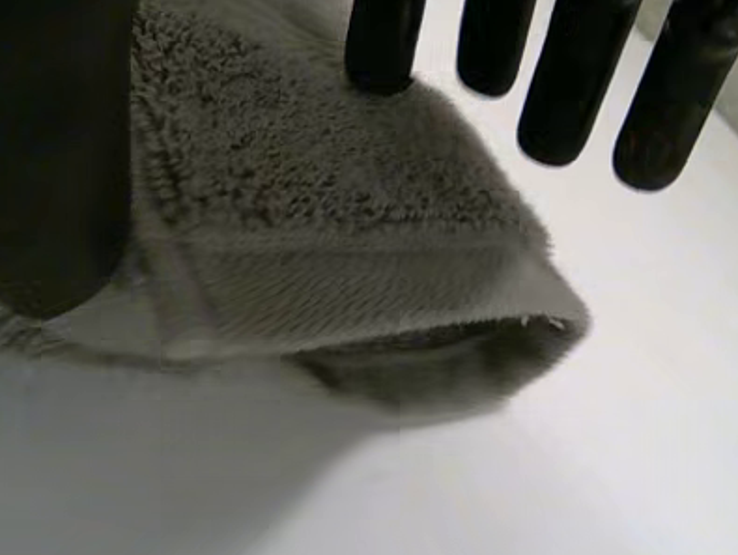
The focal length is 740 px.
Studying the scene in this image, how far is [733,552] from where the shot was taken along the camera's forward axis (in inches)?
9.02

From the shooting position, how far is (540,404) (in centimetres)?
21.6

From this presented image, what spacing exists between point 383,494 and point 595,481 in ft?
0.253

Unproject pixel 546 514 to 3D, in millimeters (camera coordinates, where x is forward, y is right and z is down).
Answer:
(190, 46, 61)

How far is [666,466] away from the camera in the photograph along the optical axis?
23.5 cm

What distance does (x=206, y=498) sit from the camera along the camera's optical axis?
0.140 meters

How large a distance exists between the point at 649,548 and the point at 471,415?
0.066m

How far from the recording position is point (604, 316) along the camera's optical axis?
270 mm

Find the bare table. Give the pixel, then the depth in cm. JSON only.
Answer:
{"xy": [550, 552], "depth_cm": 18.2}

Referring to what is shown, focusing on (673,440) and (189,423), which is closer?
(189,423)

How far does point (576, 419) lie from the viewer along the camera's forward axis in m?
0.222

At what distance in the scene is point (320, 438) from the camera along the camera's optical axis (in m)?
0.162

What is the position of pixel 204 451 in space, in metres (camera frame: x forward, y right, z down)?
(0.145, -0.032, 0.033)

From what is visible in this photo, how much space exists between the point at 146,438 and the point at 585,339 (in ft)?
0.537

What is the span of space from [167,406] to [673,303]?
0.240 metres

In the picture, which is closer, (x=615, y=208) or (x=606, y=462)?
(x=606, y=462)

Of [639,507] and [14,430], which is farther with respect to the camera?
[639,507]

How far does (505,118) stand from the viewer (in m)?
0.342
